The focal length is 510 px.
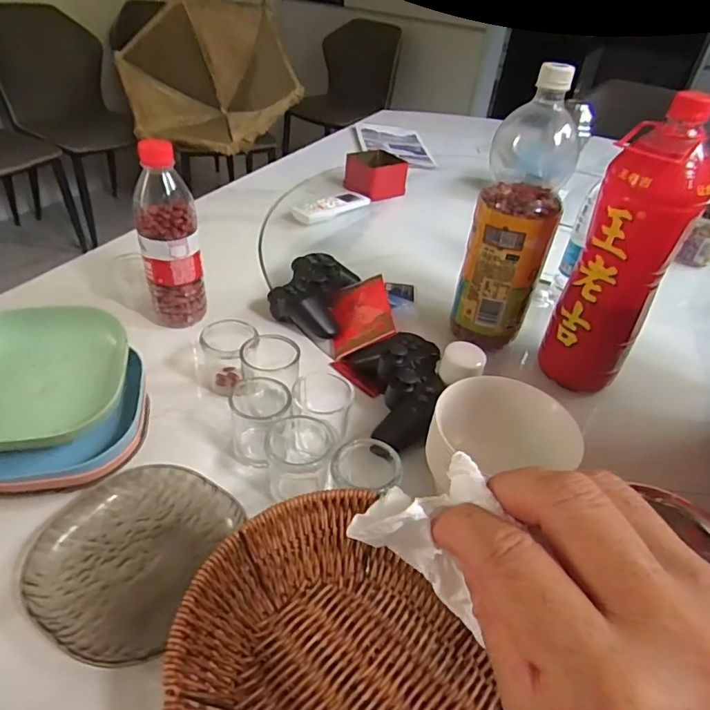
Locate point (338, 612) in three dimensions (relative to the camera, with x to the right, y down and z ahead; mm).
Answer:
(-12, 178, 352)

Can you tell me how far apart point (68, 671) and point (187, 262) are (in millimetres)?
382

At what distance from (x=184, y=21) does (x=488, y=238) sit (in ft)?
7.493

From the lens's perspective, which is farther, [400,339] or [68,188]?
[68,188]

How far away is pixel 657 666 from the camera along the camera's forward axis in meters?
0.111

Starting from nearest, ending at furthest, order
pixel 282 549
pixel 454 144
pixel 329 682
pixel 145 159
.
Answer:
pixel 329 682 < pixel 282 549 < pixel 145 159 < pixel 454 144

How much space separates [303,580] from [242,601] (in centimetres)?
4.8

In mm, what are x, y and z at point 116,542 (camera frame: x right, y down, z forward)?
(-181, 142, 387)

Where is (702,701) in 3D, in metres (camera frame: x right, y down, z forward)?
(0.074, 0.073, 0.108)

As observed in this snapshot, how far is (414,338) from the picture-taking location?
1.808 feet

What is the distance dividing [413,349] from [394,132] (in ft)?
3.271

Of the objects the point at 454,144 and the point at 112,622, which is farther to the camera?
the point at 454,144

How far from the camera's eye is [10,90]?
7.364ft

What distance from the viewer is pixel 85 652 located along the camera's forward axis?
31.8cm

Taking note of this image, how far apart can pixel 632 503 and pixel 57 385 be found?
1.502ft

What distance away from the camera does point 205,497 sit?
42.1cm

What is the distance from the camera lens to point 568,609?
12.4cm

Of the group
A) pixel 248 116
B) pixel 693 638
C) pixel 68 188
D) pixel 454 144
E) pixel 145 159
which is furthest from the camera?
pixel 248 116

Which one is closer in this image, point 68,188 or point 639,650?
point 639,650

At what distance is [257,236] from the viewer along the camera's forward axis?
0.807 meters

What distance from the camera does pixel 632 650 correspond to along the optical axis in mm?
114

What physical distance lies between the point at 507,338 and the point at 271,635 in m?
0.415

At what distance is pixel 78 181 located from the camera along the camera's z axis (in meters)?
2.071
